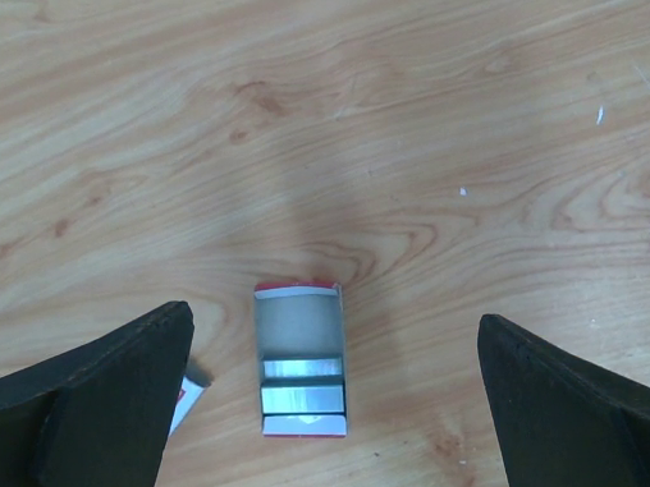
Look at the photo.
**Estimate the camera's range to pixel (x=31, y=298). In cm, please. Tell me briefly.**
Approximately 24.3 cm.

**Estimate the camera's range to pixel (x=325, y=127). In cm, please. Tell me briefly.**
Approximately 22.3 cm.

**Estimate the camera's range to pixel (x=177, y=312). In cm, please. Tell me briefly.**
Approximately 13.9 cm.

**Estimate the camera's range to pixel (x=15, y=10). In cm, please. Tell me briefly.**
Approximately 24.1 cm.

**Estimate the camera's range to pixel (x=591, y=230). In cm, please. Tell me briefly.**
Approximately 21.0 cm.

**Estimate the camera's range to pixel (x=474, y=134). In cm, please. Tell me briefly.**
Approximately 21.5 cm.

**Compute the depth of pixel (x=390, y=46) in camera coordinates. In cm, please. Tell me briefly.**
21.9 cm from the camera.

